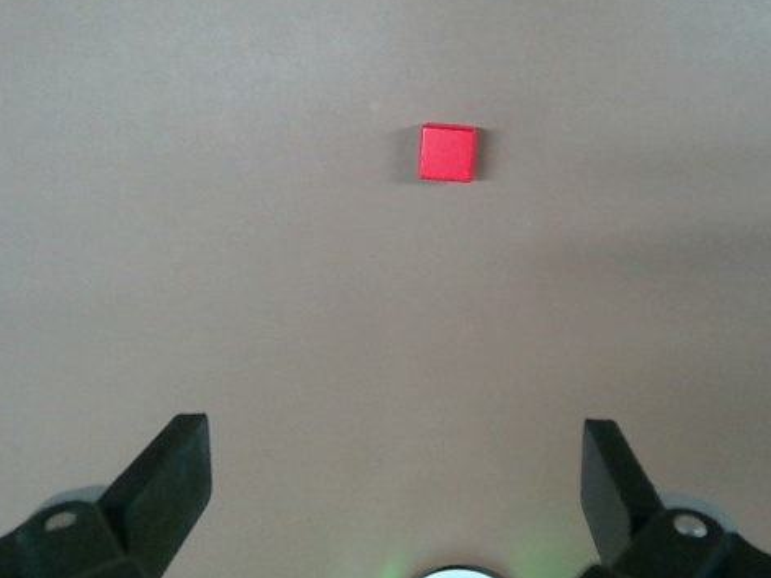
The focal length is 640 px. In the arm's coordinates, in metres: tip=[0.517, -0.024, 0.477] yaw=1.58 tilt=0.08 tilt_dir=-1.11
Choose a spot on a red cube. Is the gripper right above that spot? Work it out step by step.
Red cube: at (448, 151)
Spot straight below the gripper: (462, 219)
Error right in the picture ≈ -0.010 m
Error up in the picture ≈ 0.071 m
Picture right, in the arm's axes = (cos(yaw), sin(yaw)) = (cos(1.58), sin(1.58)) = (-0.009, 1.000)
Picture up, in the arm's axes = (-sin(yaw), cos(yaw)) = (-1.000, -0.009)
Move = error right × picture right + error up × picture up = -0.010 × (-0.009, 1.000) + 0.071 × (-1.000, -0.009) = (-0.071, -0.011) m
Target = tip + move = (0.517, -0.024) + (-0.071, -0.011) = (0.446, -0.035) m
Length of the move = √((-0.071)² + (-0.011)²) = 0.072 m
Lined up (within 0.02 m)? 0.072 ≥ 0.02, so no
